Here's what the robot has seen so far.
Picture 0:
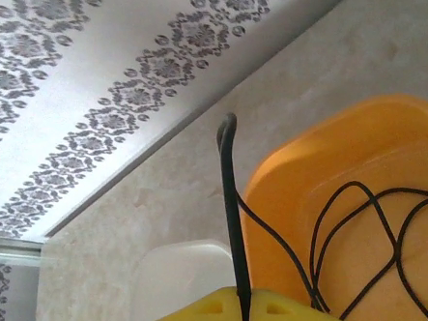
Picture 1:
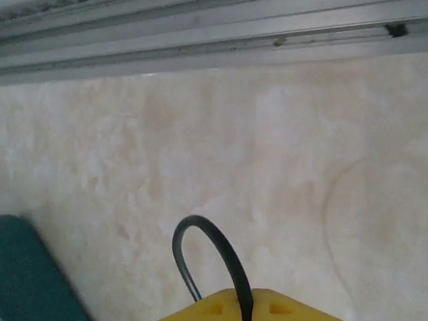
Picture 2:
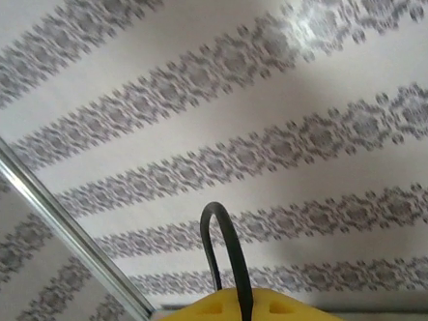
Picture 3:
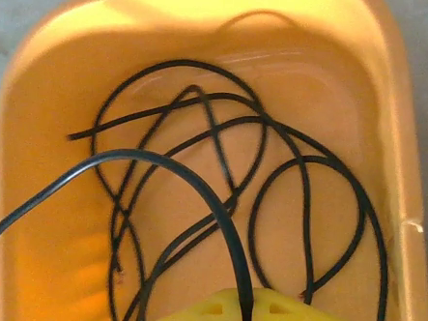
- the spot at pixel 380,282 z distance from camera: 16 centimetres.
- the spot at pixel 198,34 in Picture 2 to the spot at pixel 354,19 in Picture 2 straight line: 19 centimetres.
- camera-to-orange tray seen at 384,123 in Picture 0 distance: 25 centimetres.
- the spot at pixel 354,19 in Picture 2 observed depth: 39 centimetres.
